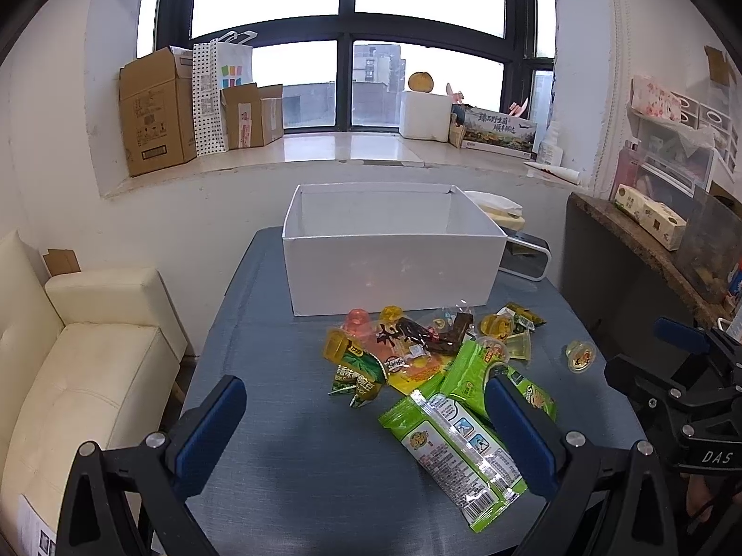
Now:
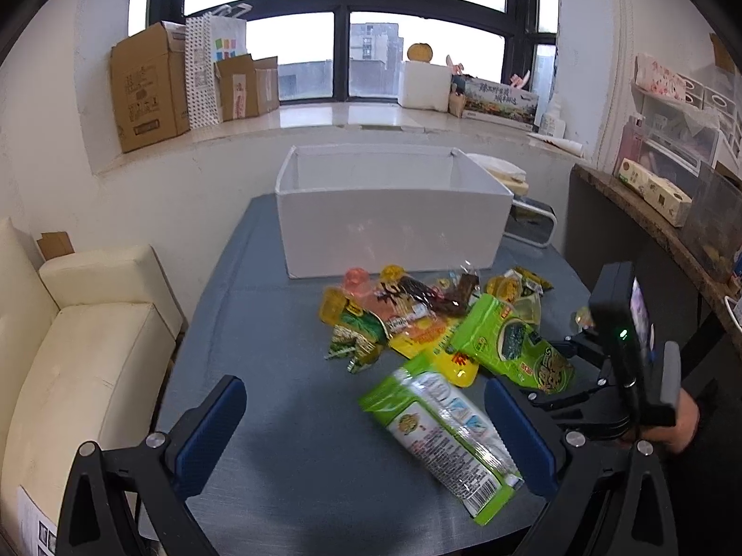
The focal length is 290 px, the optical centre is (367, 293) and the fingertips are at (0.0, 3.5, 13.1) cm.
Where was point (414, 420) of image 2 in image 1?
[423, 437]
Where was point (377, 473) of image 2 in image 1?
[377, 494]
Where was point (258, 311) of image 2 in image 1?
[266, 348]
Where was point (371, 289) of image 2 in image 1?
[371, 329]
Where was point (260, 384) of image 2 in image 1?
[268, 415]
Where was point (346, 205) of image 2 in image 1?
[349, 251]
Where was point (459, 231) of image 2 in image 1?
[455, 273]
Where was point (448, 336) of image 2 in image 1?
[441, 374]
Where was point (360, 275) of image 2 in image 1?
[361, 316]
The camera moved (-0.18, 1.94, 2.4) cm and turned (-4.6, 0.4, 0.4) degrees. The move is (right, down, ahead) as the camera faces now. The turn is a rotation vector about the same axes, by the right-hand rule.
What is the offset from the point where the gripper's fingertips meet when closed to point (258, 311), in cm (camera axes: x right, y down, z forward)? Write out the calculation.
Match in image 1: (266, 348)
Lens distortion: too large to triangulate
Depth by eye ≈ 31.9 cm
Right of the camera ≈ -12.6 cm
Down from the camera ≈ 2.1 cm
Offset = (right, down, depth) - fingertips = (-12.6, 2.1, 31.9) - (0.0, 3.5, 13.1) = (-12.6, -1.4, 18.8) cm
Between the fingers? no
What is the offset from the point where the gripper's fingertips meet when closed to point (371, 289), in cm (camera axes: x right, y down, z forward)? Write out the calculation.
Match in image 1: (371, 329)
Lens distortion: small
Without the rotation = (371, 329) rotated by (4.6, -0.4, -0.4) degrees = (369, 306)
Shift in y = 306 - 289 = 17 px
Pixels from centre = 306 - 293 = 13 px
Depth = (focal length * move down - pixels from centre * move ahead) / shift = (290 * 1.94 - 13 * 2.4) / 17 = (562.6 - 31.2) / 17 = 531.4 / 17 = 31.3 cm
Right of the camera = (x - centre x) * depth / focal length = (371 - 367) * 31.3 / 290 = 0.4 cm
Down from the camera = (y - centre y) * depth / focal length = (289 - 293) * 31.3 / 290 = -0.4 cm
Offset = (right, down, depth) - fingertips = (0.4, -0.4, 31.3) - (0.0, 3.5, 13.1) = (0.4, -3.9, 18.2) cm
Between the fingers? no
